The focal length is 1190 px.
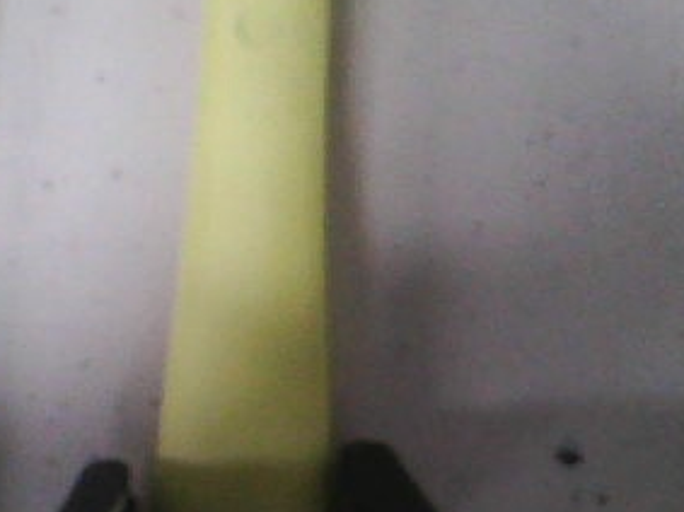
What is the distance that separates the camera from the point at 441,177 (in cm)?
12.4

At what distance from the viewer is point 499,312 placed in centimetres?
12.7

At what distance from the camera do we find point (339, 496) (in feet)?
0.353

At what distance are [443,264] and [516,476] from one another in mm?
24

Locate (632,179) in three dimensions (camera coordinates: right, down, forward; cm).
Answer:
(3.0, -0.8, 12.6)

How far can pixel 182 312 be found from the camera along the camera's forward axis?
11.7 cm

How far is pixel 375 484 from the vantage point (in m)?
0.106

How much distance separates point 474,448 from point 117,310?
0.133ft

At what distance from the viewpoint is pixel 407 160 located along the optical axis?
12.4cm

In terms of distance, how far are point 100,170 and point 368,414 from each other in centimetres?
3.8

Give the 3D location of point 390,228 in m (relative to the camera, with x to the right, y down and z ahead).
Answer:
(0.005, -0.003, 0.125)

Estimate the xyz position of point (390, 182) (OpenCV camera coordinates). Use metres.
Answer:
(0.005, -0.008, 0.124)

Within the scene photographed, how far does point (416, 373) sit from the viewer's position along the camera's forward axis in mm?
127

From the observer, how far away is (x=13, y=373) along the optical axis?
12.4 cm

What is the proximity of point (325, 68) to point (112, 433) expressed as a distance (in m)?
0.045

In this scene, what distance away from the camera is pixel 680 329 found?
0.421 ft
